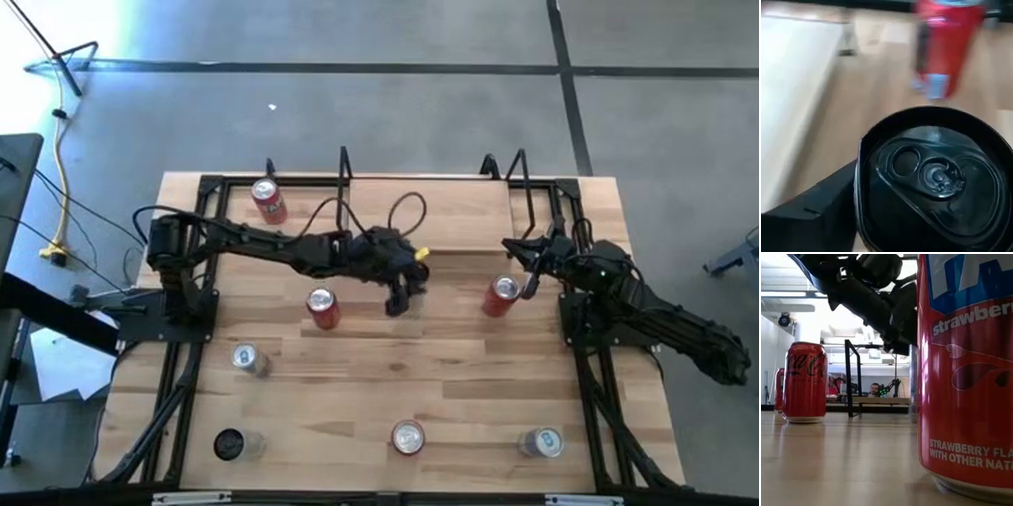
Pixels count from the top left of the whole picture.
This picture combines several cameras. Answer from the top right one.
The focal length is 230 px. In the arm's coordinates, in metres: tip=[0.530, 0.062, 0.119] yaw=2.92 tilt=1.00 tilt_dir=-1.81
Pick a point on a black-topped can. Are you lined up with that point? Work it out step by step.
Black-topped can: at (939, 178)
Going straight down, the gripper lands at: (927, 167)
Offset right in the image ≈ 0.001 m
Offset up in the image ≈ -0.017 m
Image right, in the arm's axes = (cos(yaw), sin(yaw)) = (cos(2.92), sin(2.92)) = (-0.976, 0.220)
Image up, in the arm's axes = (-sin(yaw), cos(yaw)) = (-0.220, -0.976)
Move = offset right × image right + offset up × image up = 0.001 × (-0.976, 0.220) + (-0.017) × (-0.220, -0.976) = (0.003, 0.017) m
New position = tip + move = (0.530, 0.062) + (0.003, 0.017) = (0.533, 0.079) m
Length of the move = √(0.003² + 0.017²) = 0.017 m
Lined up (within 0.02 m)? 0.017 < 0.02, so yes
